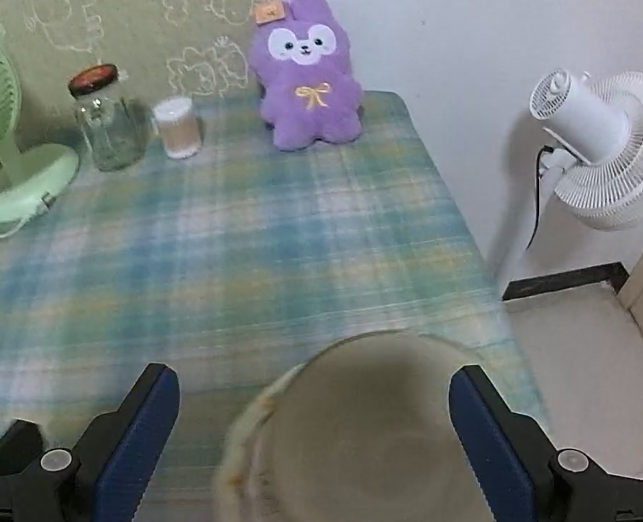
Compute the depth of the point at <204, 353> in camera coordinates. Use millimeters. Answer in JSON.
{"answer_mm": 376}
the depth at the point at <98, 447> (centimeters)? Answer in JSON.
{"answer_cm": 7.7}
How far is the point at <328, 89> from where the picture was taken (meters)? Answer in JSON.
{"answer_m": 0.535}
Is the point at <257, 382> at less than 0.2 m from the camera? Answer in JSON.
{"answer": false}
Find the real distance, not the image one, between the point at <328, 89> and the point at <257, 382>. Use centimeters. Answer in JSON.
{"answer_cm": 37.4}
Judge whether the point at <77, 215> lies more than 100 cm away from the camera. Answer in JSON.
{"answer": false}
